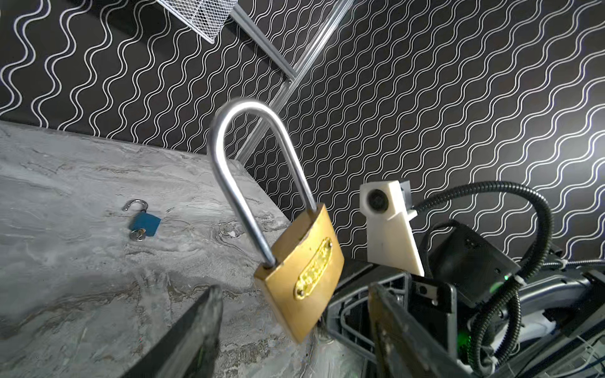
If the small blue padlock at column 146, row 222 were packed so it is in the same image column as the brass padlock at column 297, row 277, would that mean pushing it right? Yes
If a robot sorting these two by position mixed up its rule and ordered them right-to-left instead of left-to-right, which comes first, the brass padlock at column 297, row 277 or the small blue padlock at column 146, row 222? The brass padlock
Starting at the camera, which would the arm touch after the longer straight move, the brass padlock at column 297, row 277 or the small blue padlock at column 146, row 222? The small blue padlock
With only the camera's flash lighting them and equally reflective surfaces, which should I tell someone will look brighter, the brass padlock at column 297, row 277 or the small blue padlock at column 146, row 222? The brass padlock
